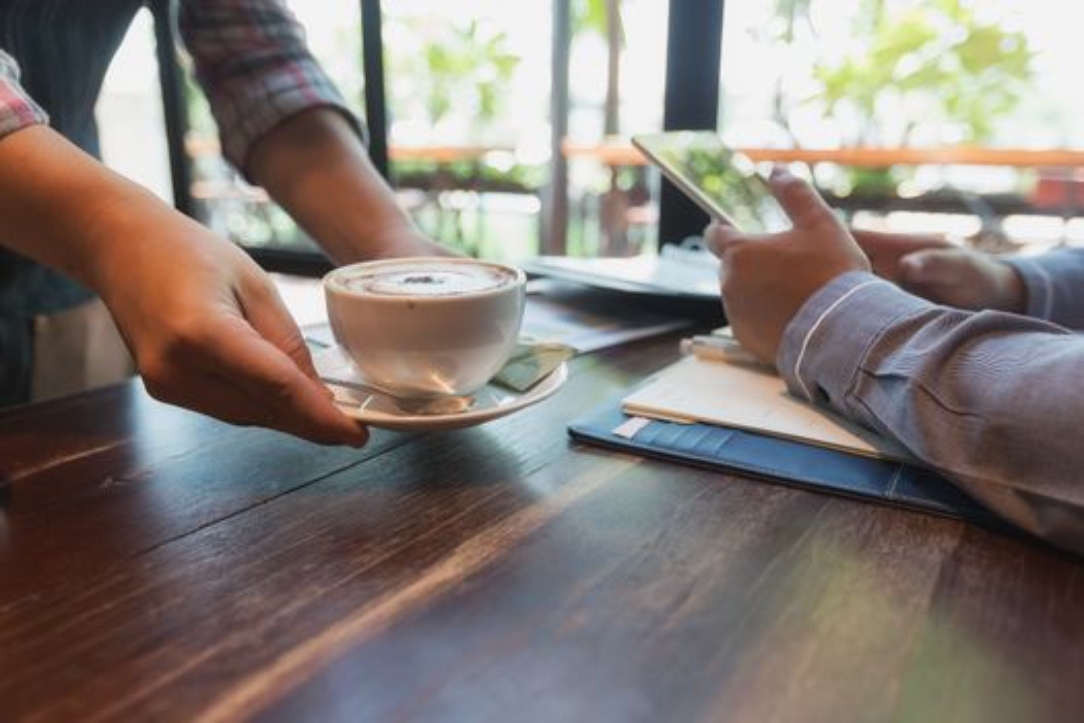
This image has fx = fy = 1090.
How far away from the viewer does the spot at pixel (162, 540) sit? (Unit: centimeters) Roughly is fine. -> 50 centimeters from the camera.
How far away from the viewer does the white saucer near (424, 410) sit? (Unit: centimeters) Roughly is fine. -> 59 centimeters from the camera.
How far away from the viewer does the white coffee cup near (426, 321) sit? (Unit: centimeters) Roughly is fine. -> 54 centimeters from the camera.
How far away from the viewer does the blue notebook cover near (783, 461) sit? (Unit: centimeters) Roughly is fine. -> 58 centimeters from the camera.
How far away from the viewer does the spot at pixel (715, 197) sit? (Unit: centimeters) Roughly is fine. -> 80 centimeters from the camera.
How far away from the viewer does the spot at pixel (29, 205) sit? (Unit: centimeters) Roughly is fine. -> 59 centimeters from the camera.
